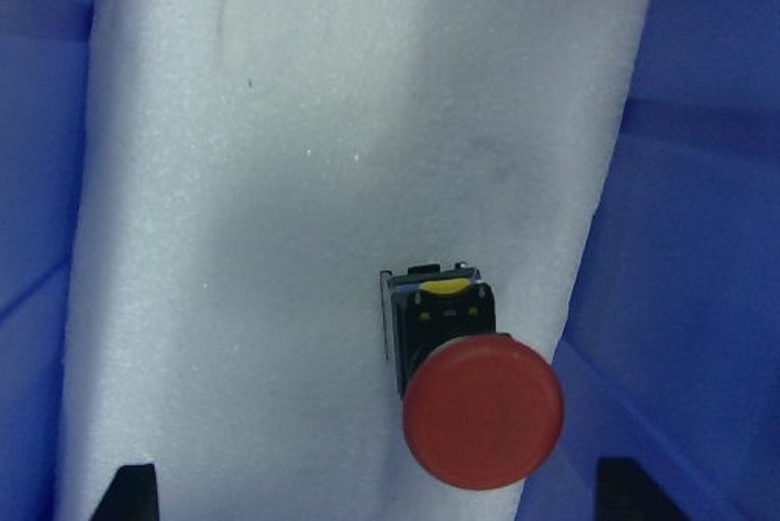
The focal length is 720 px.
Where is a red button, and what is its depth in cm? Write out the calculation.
Position in the image: (484, 404)
Opposite edges: (403, 412), (562, 412)
Apparent span = 562 - 403 = 159 px
True span ~ 3.7 cm
Distance = focal length * true span / apparent span = 720 * 3.7 / 159 = 16.8 cm
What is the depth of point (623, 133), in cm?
23.1
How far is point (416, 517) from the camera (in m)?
0.259
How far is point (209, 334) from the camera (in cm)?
23.9
